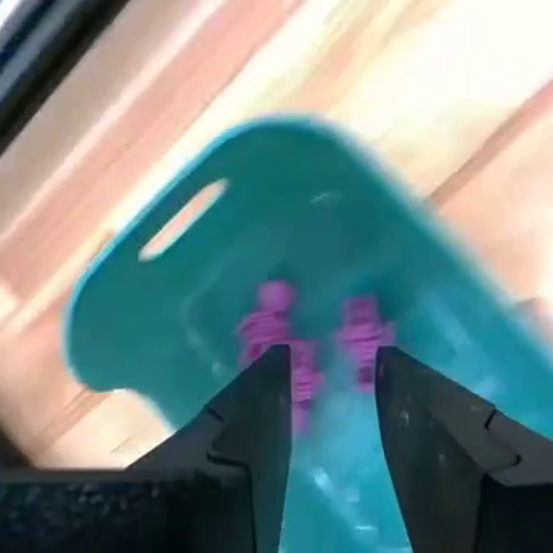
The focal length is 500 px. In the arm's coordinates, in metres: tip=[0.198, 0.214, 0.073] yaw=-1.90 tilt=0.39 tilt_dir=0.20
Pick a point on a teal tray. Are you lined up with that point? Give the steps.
Teal tray: at (440, 354)
Where the gripper would land: (358, 333)
Gap right in the image ≈ 0.028 m
Gap up in the image ≈ -0.007 m
Image right, in the arm's axes = (cos(yaw), sin(yaw)) = (cos(-1.90), sin(-1.90)) = (-0.323, -0.946)
Image up, in the arm's axes = (-sin(yaw), cos(yaw)) = (0.946, -0.323)
Move = gap right × image right + gap up × image up = 0.028 × (-0.323, -0.946) + (-0.007) × (0.946, -0.323) = (-0.016, -0.024) m
New position = tip + move = (0.198, 0.214) + (-0.016, -0.024) = (0.182, 0.190) m
Length of the move = √((-0.016)² + (-0.024)²) = 0.029 m
Lined up (within 0.02 m)? 0.029 ≥ 0.02, so no
